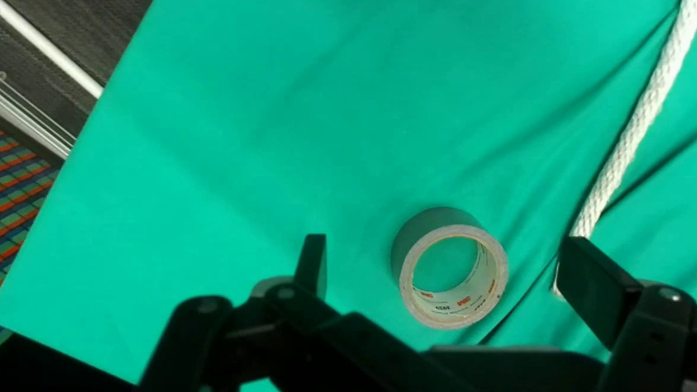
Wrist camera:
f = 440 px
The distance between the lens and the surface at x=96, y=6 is 1108 mm.
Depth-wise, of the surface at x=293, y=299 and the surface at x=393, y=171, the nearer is the surface at x=293, y=299.
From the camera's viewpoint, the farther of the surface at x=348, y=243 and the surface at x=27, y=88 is the surface at x=27, y=88.
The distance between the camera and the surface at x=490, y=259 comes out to 378 mm.
